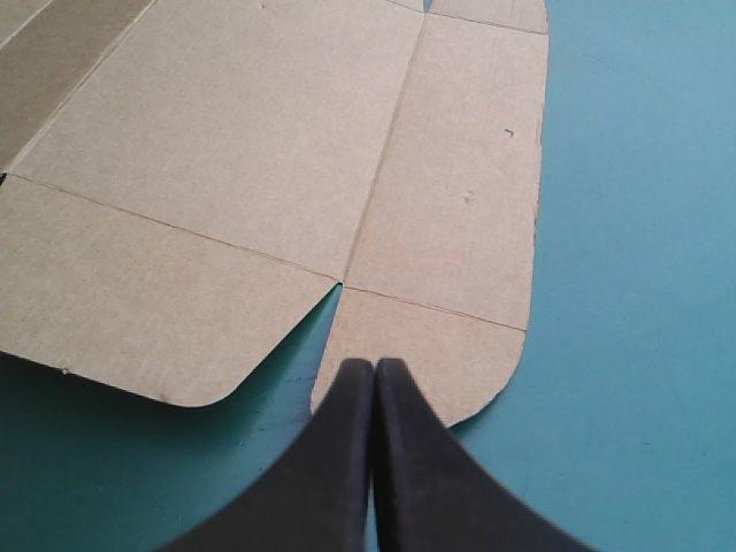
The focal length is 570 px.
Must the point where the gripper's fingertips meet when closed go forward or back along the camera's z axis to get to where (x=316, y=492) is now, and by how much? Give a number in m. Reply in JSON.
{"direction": "back", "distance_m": 0.051}

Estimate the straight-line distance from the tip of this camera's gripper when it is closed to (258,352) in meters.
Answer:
0.153

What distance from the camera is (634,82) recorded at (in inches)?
16.70

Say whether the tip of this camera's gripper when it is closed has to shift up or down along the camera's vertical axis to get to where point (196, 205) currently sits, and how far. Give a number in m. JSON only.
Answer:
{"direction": "up", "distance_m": 0.057}

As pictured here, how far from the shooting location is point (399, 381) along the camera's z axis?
106 mm

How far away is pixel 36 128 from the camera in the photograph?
34.5 centimetres

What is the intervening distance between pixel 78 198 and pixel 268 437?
0.566 ft

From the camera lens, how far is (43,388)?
0.843ft

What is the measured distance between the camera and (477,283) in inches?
12.00

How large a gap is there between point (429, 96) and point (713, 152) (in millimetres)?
193

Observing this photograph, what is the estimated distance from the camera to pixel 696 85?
1.402ft

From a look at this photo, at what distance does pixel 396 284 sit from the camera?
300mm

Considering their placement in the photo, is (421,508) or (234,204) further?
(234,204)

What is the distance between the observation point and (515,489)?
0.246 m

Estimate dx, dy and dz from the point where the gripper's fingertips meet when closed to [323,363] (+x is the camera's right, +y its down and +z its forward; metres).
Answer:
(-0.022, 0.022, 0.148)

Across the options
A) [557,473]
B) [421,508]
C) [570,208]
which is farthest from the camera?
[570,208]

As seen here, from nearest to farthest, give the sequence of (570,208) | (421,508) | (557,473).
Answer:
(421,508)
(557,473)
(570,208)

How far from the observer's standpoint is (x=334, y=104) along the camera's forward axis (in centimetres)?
38.1

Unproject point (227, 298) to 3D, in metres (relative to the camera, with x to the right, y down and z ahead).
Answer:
(-0.070, 0.025, 0.284)

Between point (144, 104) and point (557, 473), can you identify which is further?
point (144, 104)

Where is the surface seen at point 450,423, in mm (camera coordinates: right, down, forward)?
(38, 79, 257)

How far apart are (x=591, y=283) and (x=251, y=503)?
280mm

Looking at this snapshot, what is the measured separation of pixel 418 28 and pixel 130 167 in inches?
9.52

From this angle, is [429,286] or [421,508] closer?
[421,508]

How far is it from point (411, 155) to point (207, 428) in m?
0.200

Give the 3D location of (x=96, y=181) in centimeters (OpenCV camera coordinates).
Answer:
(-15.3, -3.9, 32.4)
